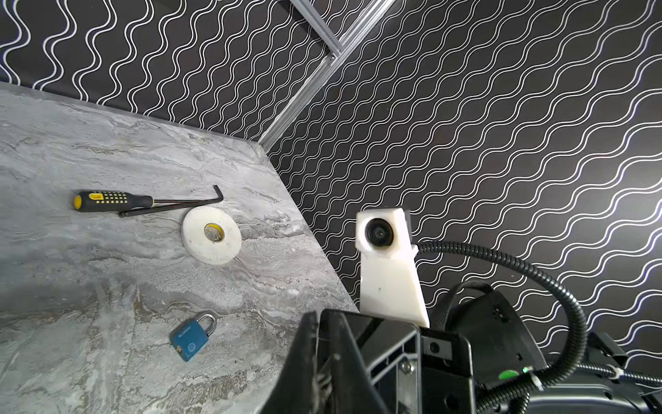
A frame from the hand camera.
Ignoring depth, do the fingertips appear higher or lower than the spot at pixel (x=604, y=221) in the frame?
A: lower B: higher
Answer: A
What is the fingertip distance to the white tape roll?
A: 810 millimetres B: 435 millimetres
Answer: B
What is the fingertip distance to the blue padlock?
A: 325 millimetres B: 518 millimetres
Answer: A
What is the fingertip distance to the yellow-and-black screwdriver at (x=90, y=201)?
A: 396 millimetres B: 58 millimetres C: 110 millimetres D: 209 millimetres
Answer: A
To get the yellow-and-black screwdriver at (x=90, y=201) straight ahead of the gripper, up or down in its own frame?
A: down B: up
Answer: A
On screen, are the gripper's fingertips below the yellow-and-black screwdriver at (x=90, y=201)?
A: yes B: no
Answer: A
